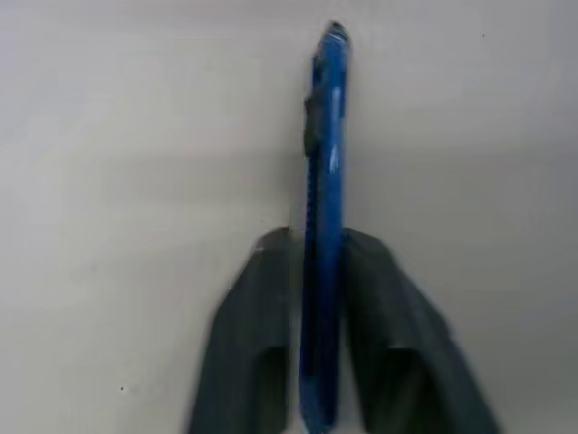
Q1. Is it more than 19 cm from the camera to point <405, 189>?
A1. Nope

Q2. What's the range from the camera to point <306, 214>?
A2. 10.7 cm

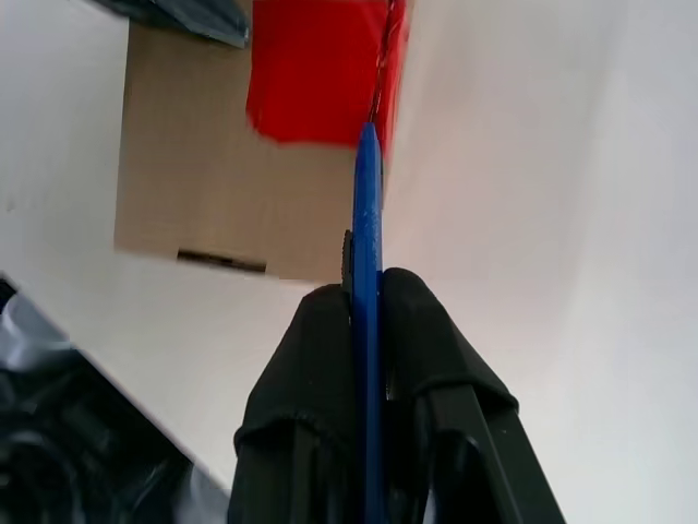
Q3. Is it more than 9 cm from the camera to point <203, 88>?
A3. Yep

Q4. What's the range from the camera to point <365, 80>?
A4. 12.0 cm

